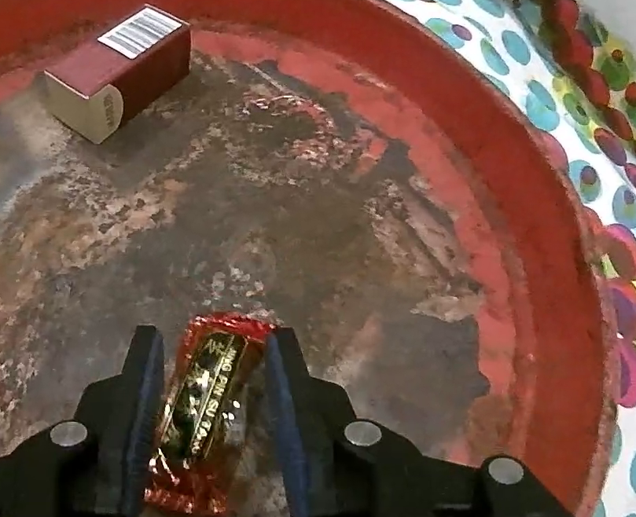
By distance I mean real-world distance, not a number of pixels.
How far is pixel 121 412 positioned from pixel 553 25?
0.344 meters

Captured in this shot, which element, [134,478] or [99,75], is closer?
[134,478]

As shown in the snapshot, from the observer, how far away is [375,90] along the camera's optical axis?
23.4 cm

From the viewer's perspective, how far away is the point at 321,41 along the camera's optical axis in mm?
235

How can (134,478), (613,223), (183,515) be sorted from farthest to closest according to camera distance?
(613,223)
(183,515)
(134,478)

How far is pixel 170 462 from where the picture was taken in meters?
0.120

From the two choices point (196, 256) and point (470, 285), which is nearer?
point (196, 256)

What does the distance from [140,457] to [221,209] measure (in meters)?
0.119

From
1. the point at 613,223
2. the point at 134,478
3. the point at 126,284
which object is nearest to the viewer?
the point at 134,478

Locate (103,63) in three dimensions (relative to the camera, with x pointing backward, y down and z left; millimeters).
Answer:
(-167, -78, 83)

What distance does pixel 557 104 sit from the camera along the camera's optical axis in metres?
0.268

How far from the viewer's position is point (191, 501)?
0.120 metres

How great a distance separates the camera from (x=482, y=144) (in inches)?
8.36

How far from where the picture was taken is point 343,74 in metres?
0.235

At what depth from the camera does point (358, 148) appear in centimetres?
21.3

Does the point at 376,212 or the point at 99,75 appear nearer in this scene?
the point at 99,75

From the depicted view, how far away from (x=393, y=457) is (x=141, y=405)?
0.160 ft

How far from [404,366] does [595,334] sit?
7.3 centimetres

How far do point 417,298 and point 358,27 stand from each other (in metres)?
0.136

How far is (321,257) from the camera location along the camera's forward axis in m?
0.183

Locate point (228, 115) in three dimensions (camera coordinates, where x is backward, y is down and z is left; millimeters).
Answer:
(-206, -64, 39)

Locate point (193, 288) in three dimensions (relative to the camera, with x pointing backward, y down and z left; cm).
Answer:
(-16.5, 1.1, 4.3)

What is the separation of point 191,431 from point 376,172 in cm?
13.4
